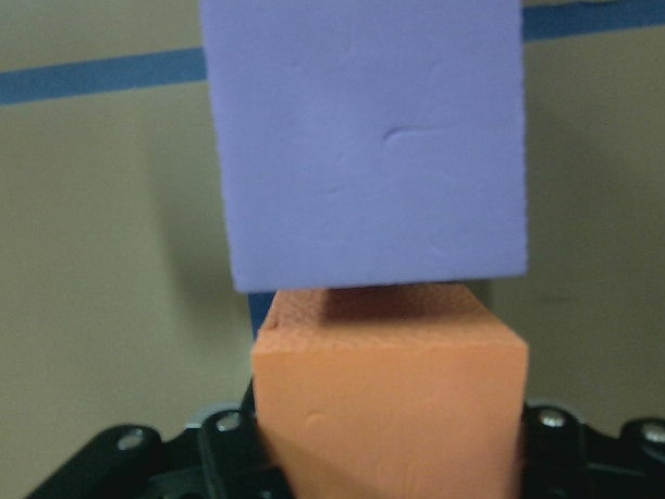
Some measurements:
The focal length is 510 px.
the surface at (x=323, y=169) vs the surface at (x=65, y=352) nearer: The surface at (x=323, y=169).
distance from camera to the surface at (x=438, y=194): 100 millimeters.
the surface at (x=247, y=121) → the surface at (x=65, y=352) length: 124 millimeters.
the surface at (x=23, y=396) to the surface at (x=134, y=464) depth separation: 84 millimeters.
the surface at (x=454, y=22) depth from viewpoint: 94 millimeters.
